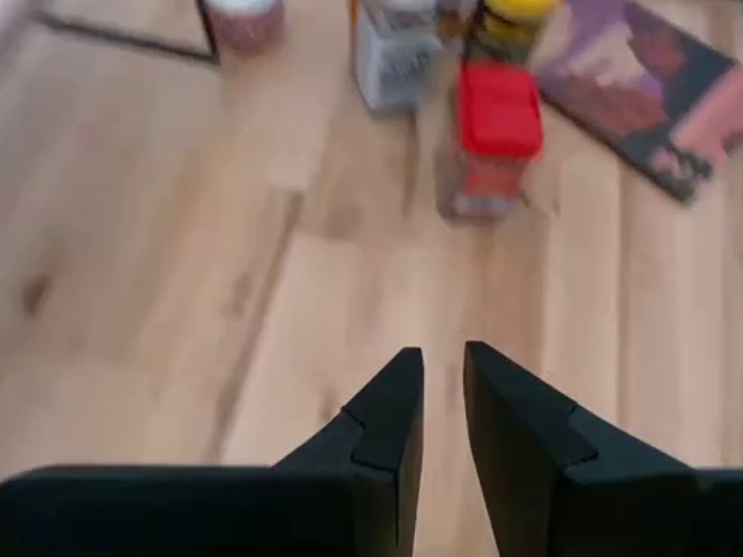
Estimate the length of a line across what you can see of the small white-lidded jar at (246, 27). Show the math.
Real size ≈ 5.2 cm
Opposite edges: (212, 27), (282, 27)
Size in the image = 282 - 212 = 70 px
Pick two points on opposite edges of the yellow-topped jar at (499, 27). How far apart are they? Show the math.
Real size ≈ 4.4 cm
Opposite edges: (470, 25), (540, 32)
Size in the image = √((540 - 470)² + (32 - 25)²) = 70 px
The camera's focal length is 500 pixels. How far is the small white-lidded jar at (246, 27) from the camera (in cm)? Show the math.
Distance from the camera = focal length × real size / size in the image = 500 × 5.2 / 70 = 37.1 cm
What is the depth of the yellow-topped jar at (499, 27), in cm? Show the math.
Distance from the camera = focal length × real size / size in the image = 500 × 4.4 / 70 = 31.4 cm
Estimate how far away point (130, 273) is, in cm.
30.9
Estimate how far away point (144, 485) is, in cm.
3.5
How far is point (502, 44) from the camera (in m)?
0.315
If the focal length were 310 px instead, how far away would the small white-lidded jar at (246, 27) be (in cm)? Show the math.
Distance from the camera = focal length × real size / size in the image = 310 × 5.2 / 70 = 23.0 cm
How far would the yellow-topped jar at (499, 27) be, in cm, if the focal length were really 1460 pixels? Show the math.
Distance from the camera = focal length × real size / size in the image = 1460 × 4.4 / 70 = 91.8 cm
